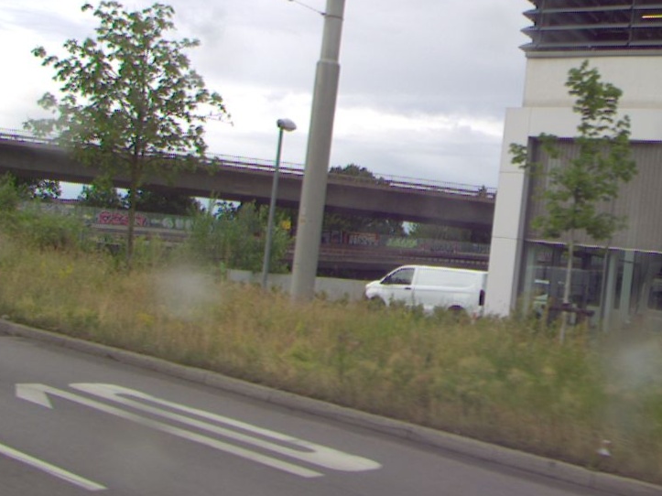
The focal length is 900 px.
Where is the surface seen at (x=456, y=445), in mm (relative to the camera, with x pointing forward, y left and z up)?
(8325, -1180, -1784)

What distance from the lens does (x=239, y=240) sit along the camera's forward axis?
36.3 m

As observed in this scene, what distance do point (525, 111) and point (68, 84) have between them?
1306 cm

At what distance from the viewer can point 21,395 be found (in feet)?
29.6

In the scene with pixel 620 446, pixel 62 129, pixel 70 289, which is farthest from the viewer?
pixel 62 129

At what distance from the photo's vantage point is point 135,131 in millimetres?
19471

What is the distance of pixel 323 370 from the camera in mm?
10995

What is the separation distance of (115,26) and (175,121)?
87.3 inches

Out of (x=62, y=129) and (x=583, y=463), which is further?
(x=62, y=129)

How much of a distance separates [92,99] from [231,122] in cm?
292

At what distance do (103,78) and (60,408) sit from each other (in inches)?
478

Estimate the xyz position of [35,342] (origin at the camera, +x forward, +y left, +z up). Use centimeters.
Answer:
(1329, 403, -128)

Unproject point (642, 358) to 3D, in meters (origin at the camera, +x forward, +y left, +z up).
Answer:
(11.02, -3.96, -1.35)

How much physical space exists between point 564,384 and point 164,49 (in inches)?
559

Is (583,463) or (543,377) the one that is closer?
(583,463)

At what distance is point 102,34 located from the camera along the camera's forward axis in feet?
68.6

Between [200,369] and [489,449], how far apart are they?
4.36m

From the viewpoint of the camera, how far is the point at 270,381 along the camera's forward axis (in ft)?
34.4

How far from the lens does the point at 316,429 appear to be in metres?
8.86

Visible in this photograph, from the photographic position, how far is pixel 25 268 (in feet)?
62.8

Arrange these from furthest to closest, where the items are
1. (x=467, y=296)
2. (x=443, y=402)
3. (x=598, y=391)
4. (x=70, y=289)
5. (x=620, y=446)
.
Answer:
(x=467, y=296) → (x=70, y=289) → (x=443, y=402) → (x=598, y=391) → (x=620, y=446)

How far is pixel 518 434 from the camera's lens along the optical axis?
836 centimetres

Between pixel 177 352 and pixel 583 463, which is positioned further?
pixel 177 352
